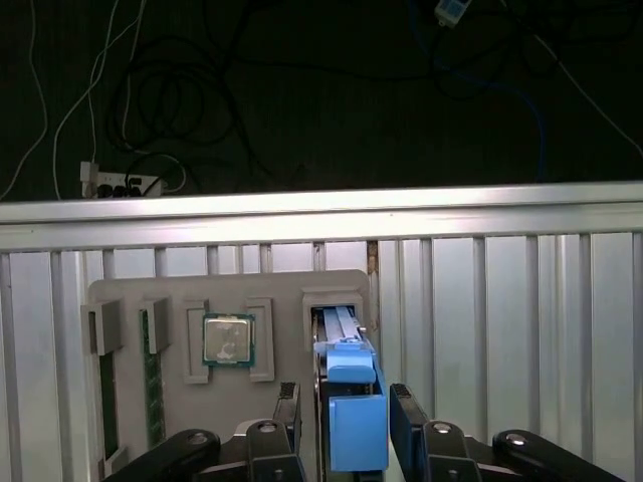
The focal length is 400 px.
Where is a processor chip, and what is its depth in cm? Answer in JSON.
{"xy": [226, 331], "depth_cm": 27.8}
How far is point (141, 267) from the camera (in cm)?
29.7
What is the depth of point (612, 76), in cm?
112.4
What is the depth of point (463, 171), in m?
1.135
